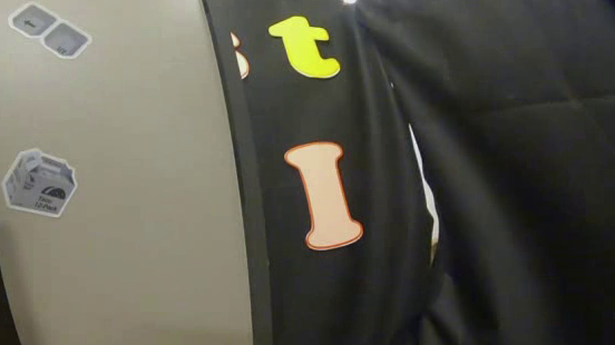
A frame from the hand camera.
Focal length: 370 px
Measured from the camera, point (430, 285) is 1067 millimeters away.
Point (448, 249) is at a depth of 1001 millimeters.
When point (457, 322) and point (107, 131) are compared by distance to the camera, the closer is point (107, 131).
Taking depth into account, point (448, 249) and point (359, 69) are 660 millimeters apart.
